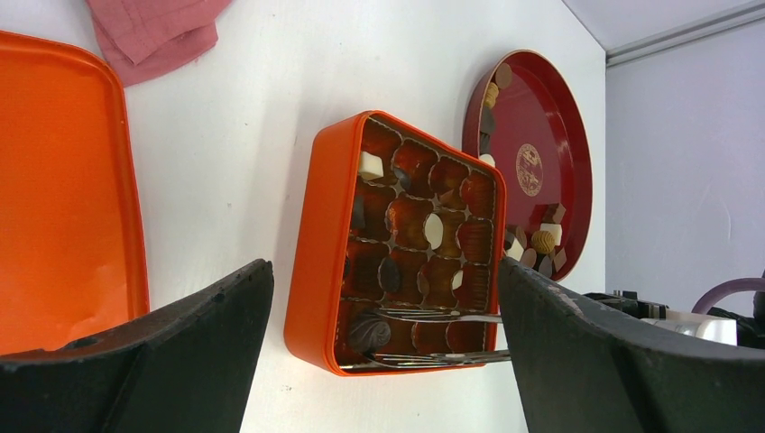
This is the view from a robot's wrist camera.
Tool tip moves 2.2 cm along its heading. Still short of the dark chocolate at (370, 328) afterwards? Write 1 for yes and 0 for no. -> 1
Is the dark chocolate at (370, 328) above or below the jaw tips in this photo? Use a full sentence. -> In the photo, the dark chocolate at (370, 328) is below the jaw tips.
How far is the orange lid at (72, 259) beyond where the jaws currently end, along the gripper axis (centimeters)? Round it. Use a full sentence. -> In the gripper's forward direction, the gap from the tips to the orange lid at (72, 259) measures 3 cm.
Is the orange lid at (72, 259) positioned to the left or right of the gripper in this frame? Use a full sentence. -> With the gripper as reference, the orange lid at (72, 259) sits to the left.
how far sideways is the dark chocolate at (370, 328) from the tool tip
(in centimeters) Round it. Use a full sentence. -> Taken left-right from the claw, the dark chocolate at (370, 328) is located 1 cm left.
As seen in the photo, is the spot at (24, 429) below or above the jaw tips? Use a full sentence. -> The spot at (24, 429) appears below the jaw tips in the photo.
